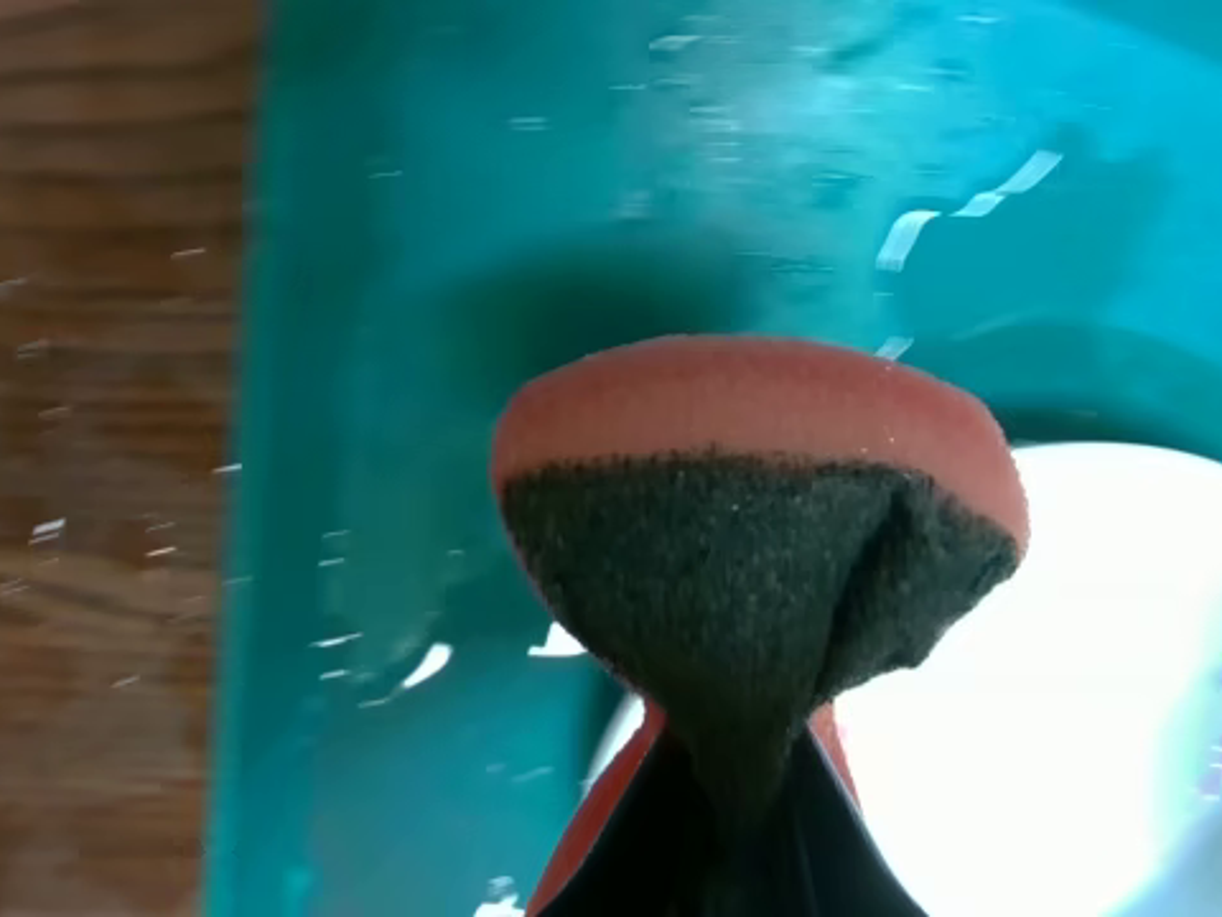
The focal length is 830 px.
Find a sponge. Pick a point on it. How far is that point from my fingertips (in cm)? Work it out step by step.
Where the fingertips would meet: at (726, 754), depth ≈ 9.5 cm
Sponge: at (762, 500), depth ≈ 7.0 cm
Forward = object depth − fingertip depth = 7.0 − 9.5 = -2.5 cm
Right of the fingertips ≈ 0.3 cm
Down from the fingertips ≈ -3.0 cm
Straight-line distance = √(forward² + right² + down²) = √((-2.5)² + 0.3² + (-3.0)²) = 3.9 cm
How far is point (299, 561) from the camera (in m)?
0.164
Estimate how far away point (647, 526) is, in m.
0.070
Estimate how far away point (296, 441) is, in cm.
15.4
